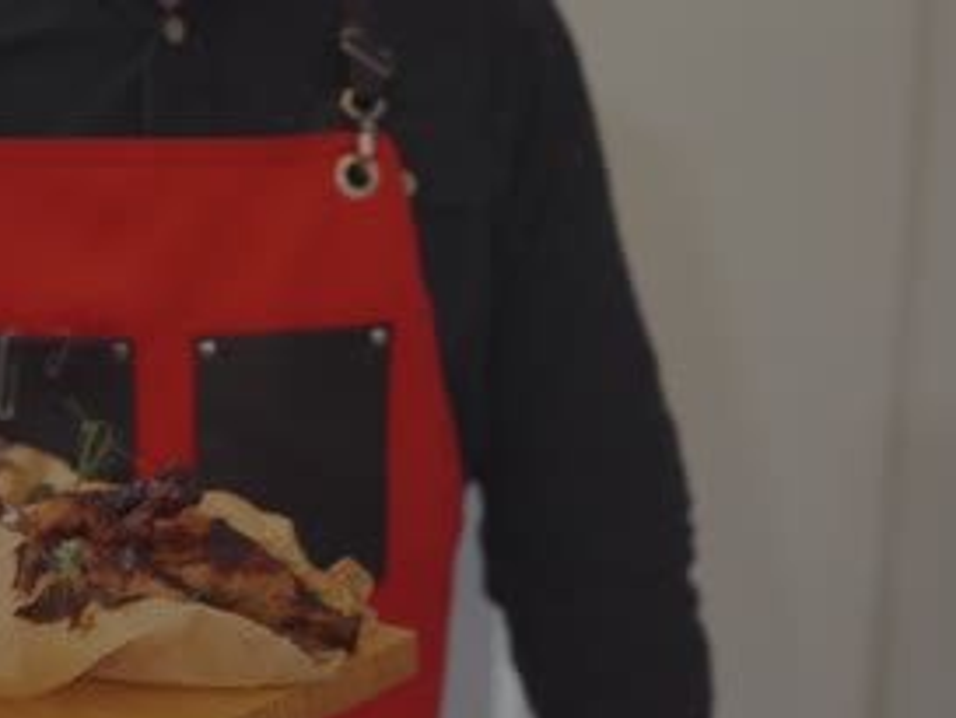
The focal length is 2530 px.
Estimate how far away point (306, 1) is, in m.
1.439
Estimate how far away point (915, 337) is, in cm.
193.0
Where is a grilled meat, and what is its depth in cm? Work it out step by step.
Location: (162, 562)
Edges: (15, 527), (358, 614)
Size in the image = sqrt((358 - 15)**2 + (614 - 527)**2) = 354 px
True size ~ 14.4 cm
Distance = focal length * true size / size in the image = 2530 * 14.4 / 354 = 102.9 cm
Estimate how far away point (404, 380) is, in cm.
143.3
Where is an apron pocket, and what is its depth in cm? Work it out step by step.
Location: (302, 432)
Edges: (250, 337), (379, 572)
Size in the image = sqrt((379 - 250)**2 + (572 - 337)**2) = 268 px
True size ~ 15.0 cm
Distance = focal length * true size / size in the image = 2530 * 15.0 / 268 = 141.6 cm
